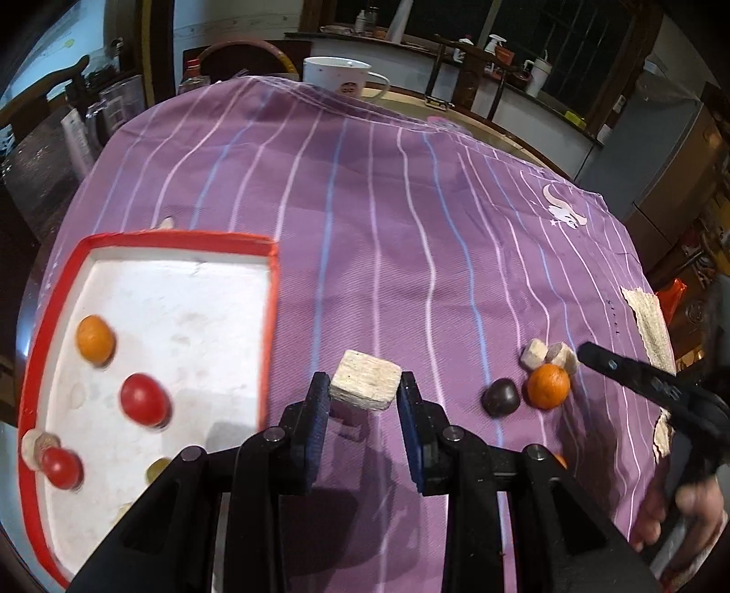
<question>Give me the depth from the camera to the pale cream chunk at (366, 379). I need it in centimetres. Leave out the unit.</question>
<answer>10.9</answer>
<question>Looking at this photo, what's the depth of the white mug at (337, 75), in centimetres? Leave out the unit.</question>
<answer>29.4</answer>
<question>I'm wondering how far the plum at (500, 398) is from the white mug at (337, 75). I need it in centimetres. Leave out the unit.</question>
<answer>42.8</answer>
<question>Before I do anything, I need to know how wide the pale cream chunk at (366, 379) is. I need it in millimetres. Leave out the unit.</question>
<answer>26</answer>
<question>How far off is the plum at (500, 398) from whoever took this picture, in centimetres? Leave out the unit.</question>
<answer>16.8</answer>
